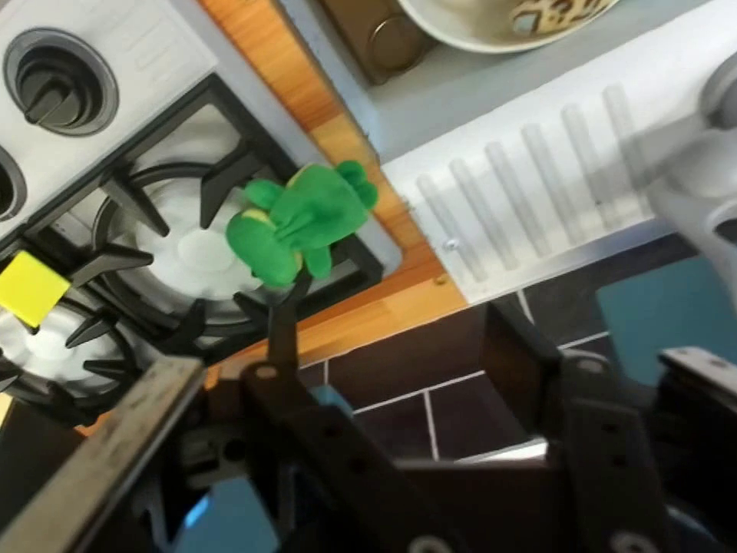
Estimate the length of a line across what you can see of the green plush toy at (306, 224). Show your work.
Physical size ~ 6.9 cm
Edges: (228, 246), (374, 206)
Size in pixels = sqrt((374 - 228)**2 + (246 - 206)**2) = 151 px
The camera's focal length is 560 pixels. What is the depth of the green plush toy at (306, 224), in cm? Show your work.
Depth = focal length * physical size / size in pixels = 560 * 6.9 / 151 = 25.6 cm
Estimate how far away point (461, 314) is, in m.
0.345
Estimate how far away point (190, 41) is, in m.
0.231
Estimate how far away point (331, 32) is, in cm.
31.5
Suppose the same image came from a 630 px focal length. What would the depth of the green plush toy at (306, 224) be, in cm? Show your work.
Depth = focal length * physical size / size in pixels = 630 * 6.9 / 151 = 28.8 cm
